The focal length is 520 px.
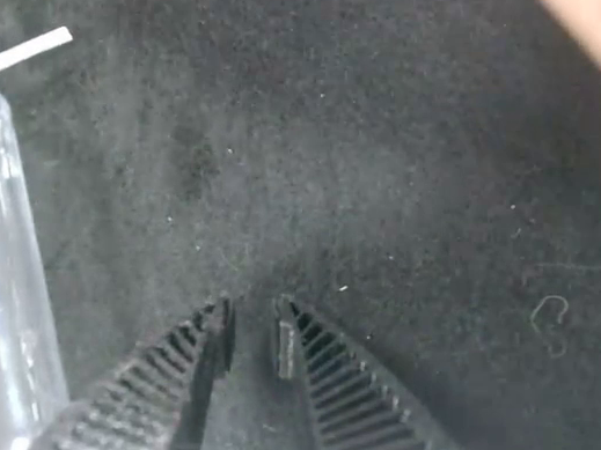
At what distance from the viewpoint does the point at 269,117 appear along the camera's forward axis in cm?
14.9

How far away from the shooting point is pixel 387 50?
0.148 meters

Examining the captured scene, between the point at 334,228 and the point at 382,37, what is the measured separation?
5.5 centimetres

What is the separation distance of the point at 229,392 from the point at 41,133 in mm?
97

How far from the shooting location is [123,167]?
0.512 ft

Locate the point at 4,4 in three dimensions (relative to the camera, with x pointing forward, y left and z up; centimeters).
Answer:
(15.6, 8.8, 6.6)

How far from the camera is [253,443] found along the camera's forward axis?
15.2 cm

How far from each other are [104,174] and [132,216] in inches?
0.61

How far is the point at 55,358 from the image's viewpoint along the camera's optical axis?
0.157m

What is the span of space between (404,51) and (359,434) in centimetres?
10.4

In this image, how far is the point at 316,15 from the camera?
0.149 m

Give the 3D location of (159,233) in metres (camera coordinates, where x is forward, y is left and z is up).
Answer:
(0.154, 0.042, -0.002)

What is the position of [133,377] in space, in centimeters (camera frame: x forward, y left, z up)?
(9.3, 3.0, -2.8)

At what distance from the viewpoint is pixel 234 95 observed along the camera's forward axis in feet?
0.490

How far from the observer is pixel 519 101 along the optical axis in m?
0.146

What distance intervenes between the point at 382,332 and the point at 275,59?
8.3cm

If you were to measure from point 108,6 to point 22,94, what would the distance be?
1.48 inches

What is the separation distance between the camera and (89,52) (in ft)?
0.514
